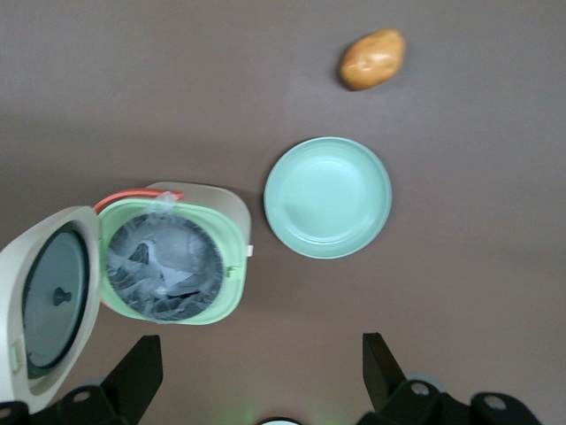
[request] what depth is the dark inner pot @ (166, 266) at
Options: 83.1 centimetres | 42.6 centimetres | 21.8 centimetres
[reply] 42.6 centimetres
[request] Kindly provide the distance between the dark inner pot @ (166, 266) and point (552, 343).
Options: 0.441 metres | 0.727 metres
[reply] 0.727 metres
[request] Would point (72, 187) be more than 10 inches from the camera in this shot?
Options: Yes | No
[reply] Yes
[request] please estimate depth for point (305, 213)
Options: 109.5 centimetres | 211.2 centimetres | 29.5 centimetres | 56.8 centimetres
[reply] 56.8 centimetres
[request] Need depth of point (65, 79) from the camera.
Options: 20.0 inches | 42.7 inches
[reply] 20.0 inches
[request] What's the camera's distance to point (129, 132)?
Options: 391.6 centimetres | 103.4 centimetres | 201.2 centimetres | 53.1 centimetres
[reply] 53.1 centimetres
